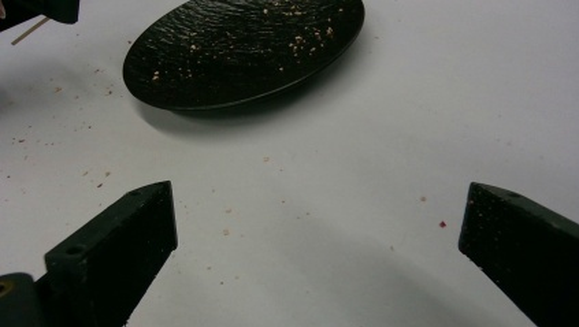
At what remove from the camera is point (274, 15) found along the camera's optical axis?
0.927ft

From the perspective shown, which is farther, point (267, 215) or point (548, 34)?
point (548, 34)

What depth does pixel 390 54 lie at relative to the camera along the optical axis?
0.750 ft

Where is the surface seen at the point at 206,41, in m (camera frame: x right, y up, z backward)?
(-0.079, 0.115, -0.279)

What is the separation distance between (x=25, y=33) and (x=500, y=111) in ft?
1.918

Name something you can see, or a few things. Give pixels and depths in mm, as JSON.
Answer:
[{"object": "plate", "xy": [240, 47], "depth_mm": 262}]

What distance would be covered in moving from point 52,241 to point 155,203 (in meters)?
0.149

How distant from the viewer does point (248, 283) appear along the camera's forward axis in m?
0.139

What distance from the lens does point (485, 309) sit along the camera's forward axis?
115 millimetres

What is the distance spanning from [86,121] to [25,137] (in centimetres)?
5.7

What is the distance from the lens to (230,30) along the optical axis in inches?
11.17

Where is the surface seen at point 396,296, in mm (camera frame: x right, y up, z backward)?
(45, -56, -124)

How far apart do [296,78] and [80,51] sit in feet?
1.004

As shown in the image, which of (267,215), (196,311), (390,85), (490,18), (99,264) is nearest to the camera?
(99,264)

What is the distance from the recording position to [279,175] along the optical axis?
176mm

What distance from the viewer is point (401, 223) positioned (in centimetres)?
14.3

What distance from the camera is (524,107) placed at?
0.172 m

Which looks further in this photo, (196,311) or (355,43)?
(355,43)
